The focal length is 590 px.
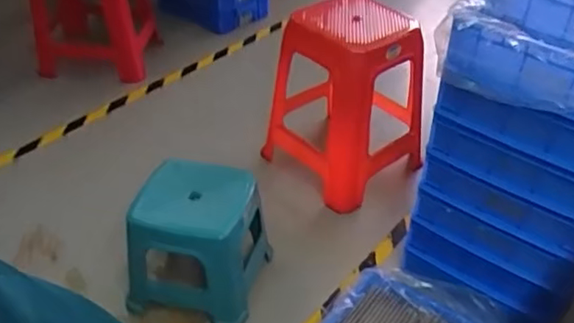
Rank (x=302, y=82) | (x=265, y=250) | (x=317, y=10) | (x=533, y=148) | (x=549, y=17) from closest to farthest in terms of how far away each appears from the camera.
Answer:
(x=533, y=148)
(x=549, y=17)
(x=265, y=250)
(x=317, y=10)
(x=302, y=82)

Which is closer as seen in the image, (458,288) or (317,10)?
(458,288)

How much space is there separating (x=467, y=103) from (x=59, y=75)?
178.0cm

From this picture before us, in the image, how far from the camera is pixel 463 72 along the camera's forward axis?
42.88 inches

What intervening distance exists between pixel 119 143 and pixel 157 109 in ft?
0.588

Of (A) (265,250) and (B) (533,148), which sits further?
(A) (265,250)

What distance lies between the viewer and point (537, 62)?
989mm

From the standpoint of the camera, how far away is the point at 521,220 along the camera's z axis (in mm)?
1166

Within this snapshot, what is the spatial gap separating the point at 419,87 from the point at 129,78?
1.124m

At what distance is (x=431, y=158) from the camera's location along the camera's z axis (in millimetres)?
1256

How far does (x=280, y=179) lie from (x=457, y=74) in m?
0.844

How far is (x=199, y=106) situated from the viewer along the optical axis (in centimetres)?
222.7

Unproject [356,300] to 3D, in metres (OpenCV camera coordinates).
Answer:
(0.158, 0.315, 1.307)

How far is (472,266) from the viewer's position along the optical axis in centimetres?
128.5

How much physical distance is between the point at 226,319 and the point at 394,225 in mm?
606

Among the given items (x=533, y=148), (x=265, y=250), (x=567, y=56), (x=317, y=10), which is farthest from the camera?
(x=317, y=10)

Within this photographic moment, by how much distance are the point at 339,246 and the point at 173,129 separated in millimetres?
842

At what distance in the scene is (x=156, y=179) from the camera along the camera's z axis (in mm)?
1416

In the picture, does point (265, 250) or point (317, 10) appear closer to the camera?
point (265, 250)

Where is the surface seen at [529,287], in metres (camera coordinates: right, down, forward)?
(0.522, 0.272, 1.203)

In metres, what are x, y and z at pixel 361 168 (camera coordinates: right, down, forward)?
(0.215, 0.019, 1.661)

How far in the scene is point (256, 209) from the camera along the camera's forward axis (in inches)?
55.81

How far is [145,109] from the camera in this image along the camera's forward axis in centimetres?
223.6
